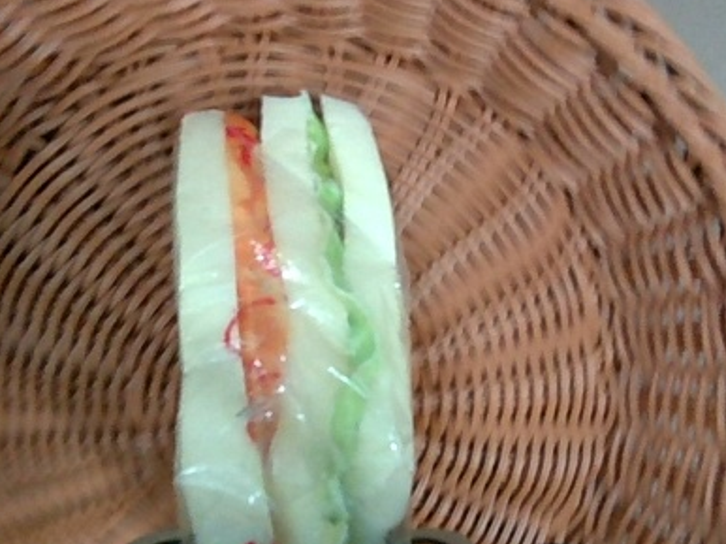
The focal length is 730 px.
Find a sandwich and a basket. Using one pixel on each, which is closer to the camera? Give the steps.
Sandwich: pixel (292, 411), depth ≈ 11.4 cm
Basket: pixel (604, 260), depth ≈ 22.6 cm
Compare the depths: 11.4 < 22.6
Closer to the camera: sandwich
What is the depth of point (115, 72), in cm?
20.8
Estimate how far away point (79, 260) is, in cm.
21.3
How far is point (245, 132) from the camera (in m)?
0.138
